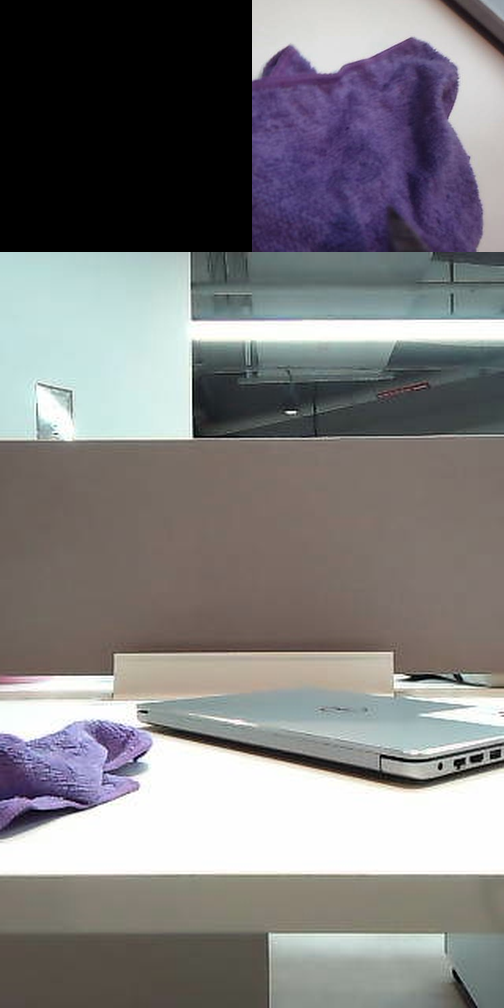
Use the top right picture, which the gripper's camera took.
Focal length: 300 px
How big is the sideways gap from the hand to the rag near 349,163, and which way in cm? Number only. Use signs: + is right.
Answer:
+1.6
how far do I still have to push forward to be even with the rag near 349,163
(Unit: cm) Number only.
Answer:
4.6
